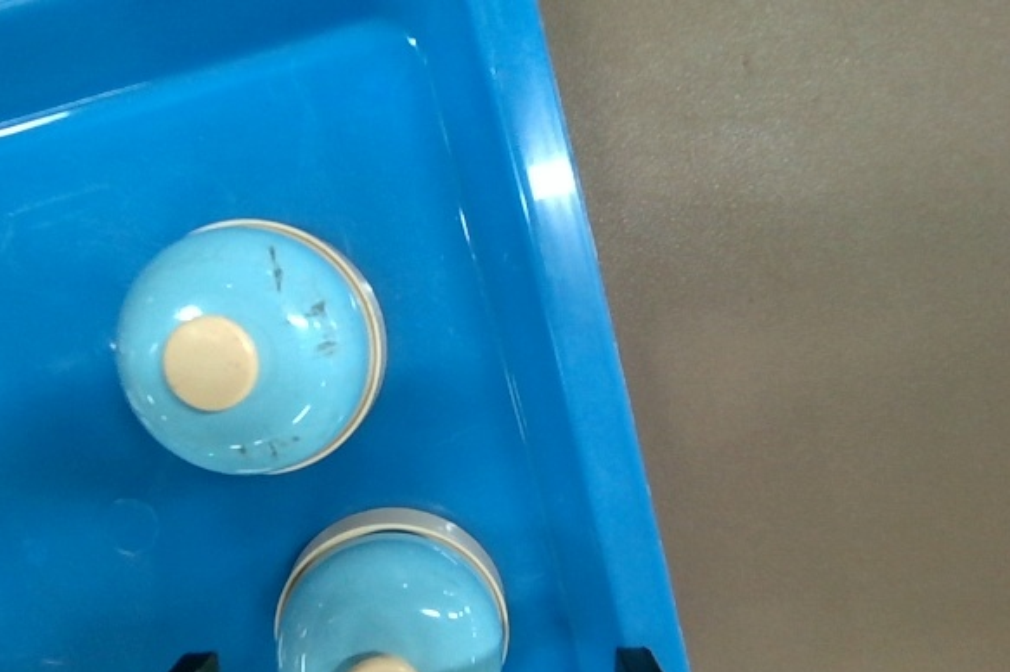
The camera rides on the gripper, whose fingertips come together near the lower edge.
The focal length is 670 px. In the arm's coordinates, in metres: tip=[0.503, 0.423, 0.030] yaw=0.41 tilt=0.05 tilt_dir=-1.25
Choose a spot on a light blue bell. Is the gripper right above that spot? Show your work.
Light blue bell: pixel (392, 633)
Spot straight below the gripper: (417, 662)
Gap right in the picture ~ -0.005 m
Gap up in the picture ~ 0.010 m
Picture right, in the arm's axes = (cos(yaw), sin(yaw)) = (cos(0.41), sin(0.41)) = (0.917, 0.399)
Picture up, in the arm's axes = (-sin(yaw), cos(yaw)) = (-0.399, 0.917)
Move = gap right * picture right + gap up * picture up = -0.005 * (0.917, 0.399) + 0.010 * (-0.399, 0.917) = (-0.009, 0.007) m
Goal = tip + move = (0.503, 0.423) + (-0.009, 0.007) = (0.494, 0.430) m
Distance to move = sqrt((-0.009)**2 + 0.007**2) = 0.011 m
Lined up (within 0.02 m)? 0.011 < 0.02, so yes
